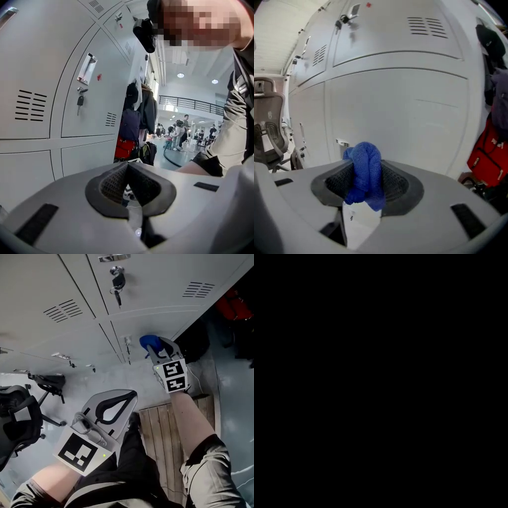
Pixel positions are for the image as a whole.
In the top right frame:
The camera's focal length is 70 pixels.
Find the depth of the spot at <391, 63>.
It's roughly 4.0 inches from the lens.

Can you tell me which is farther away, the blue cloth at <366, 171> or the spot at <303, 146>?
The spot at <303, 146> lies farther out.

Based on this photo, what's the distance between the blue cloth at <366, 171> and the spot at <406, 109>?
It's about 4.2 inches.

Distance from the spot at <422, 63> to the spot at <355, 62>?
~4.9 inches

